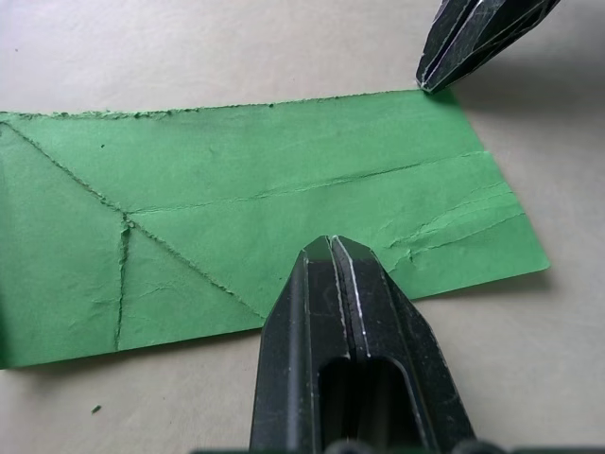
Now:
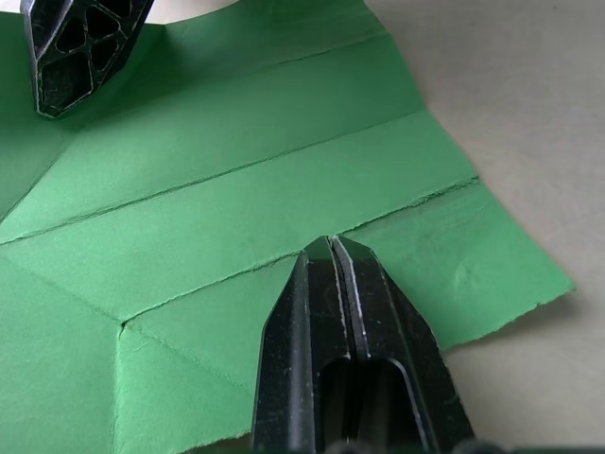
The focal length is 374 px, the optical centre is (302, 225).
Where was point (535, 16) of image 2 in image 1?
[588, 27]
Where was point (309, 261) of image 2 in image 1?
on the gripper
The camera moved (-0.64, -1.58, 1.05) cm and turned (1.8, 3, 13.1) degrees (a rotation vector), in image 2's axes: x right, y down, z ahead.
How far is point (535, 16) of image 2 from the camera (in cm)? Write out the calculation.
Match in image 1: (588, 27)
Lens distortion: small
With the camera's turn undone = (588, 27) rotated by (-1.8, -3, -13.1) degrees = (506, -6)
Shift in x = 506 - 535 = -29 px
Pixels from centre = 506 - 302 = 204 px
Depth = (focal length * move right - pixels from centre * move ahead) / shift = (374 * (-0.64) - 204 * 1.05) / (-29) = (-239.36 - 214.2) / (-29) = -453.56 / (-29) = 15.6 cm
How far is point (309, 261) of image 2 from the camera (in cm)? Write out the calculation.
Match in image 1: it moves with the camera, so can't triangulate
Depth by eye ≈ 7.5 cm
